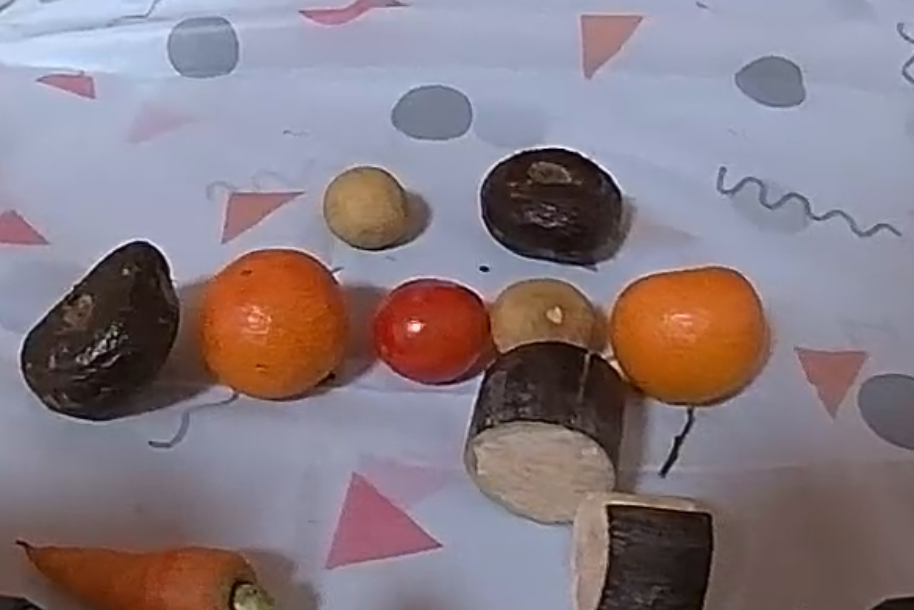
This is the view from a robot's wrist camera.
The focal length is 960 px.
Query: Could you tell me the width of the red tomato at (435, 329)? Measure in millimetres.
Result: 30 millimetres
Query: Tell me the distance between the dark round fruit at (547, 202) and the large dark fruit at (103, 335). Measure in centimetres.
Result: 13.5 centimetres
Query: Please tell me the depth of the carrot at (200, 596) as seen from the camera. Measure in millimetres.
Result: 182 millimetres
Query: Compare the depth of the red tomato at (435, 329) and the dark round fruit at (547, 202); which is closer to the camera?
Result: The red tomato
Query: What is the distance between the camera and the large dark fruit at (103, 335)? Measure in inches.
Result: 8.9 inches
